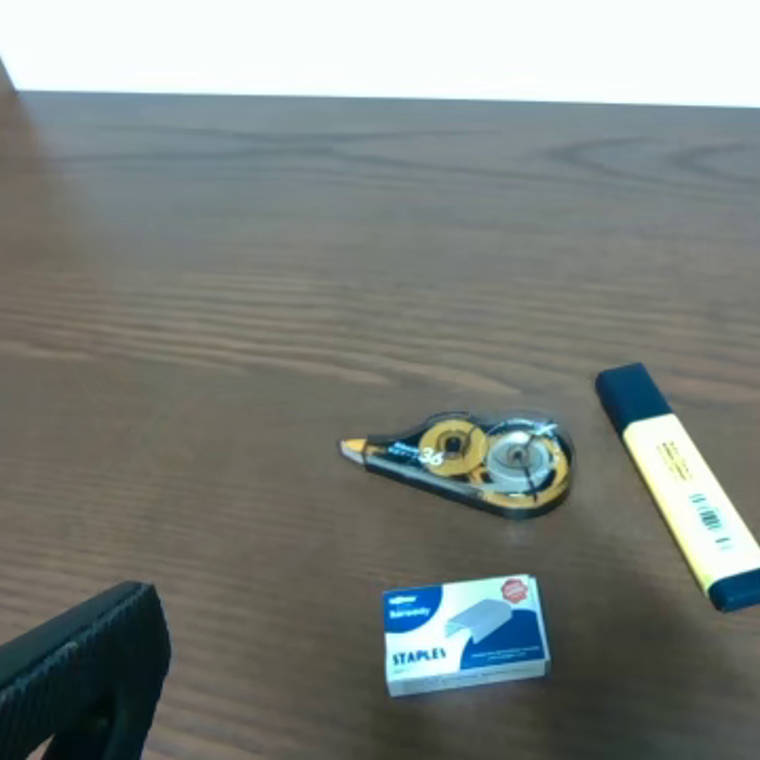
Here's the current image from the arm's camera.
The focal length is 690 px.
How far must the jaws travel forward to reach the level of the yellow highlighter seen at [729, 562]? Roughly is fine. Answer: Around 12 centimeters
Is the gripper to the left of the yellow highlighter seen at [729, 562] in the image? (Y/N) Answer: Y
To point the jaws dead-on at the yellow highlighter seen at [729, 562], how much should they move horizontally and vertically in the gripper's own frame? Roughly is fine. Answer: Right: 9 centimeters; down: 9 centimeters
